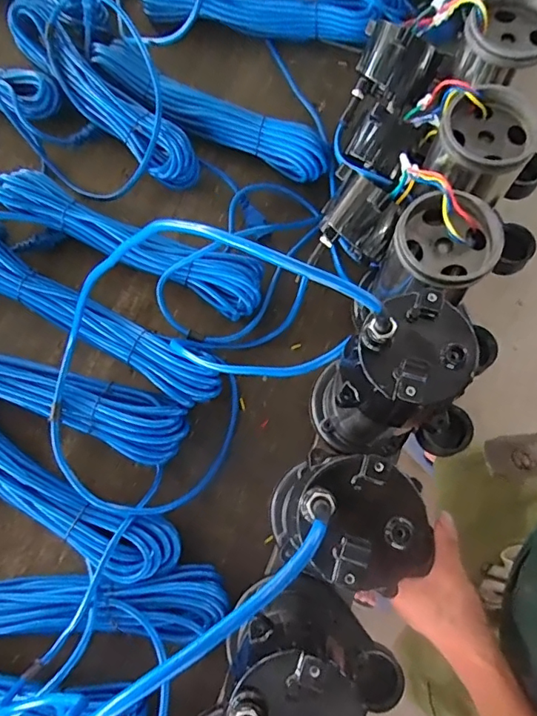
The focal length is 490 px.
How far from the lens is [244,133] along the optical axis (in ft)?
2.17

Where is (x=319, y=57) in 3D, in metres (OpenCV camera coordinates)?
(0.075, -0.440, 0.741)

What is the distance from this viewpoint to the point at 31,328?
2.024ft

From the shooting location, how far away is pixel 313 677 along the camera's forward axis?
0.29 m

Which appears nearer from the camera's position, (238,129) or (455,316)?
(455,316)

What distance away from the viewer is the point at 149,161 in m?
0.64

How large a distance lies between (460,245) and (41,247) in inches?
19.87

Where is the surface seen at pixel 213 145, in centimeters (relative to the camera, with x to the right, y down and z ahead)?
(-7.6, -29.1, 68.8)

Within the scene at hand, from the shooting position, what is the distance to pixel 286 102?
71.1cm

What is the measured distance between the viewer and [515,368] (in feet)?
4.75

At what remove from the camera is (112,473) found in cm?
56.2

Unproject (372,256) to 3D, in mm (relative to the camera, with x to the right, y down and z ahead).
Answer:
(110, -108, 531)

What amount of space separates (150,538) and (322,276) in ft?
1.14

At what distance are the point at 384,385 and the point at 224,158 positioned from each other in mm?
483

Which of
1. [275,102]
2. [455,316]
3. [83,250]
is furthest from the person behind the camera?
[275,102]

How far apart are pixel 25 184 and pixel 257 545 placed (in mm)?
518

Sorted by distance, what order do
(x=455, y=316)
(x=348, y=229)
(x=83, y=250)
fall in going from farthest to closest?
(x=83, y=250) > (x=348, y=229) > (x=455, y=316)

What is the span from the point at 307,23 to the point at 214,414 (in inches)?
22.55

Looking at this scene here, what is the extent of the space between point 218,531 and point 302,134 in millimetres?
496

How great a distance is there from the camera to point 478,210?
17.68 inches

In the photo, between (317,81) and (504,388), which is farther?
(504,388)

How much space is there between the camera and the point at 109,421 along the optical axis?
0.53 meters
